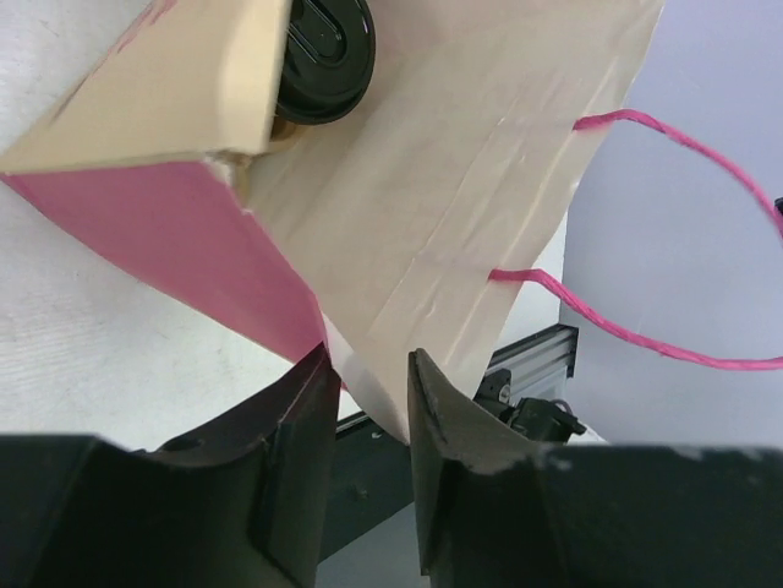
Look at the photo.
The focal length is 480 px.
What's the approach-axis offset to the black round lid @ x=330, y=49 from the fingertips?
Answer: 0.189 m
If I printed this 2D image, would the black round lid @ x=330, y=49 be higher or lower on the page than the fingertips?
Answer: higher
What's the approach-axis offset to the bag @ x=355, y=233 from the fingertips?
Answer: 0.093 m
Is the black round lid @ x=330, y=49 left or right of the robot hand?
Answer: left
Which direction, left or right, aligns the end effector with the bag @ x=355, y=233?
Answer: left
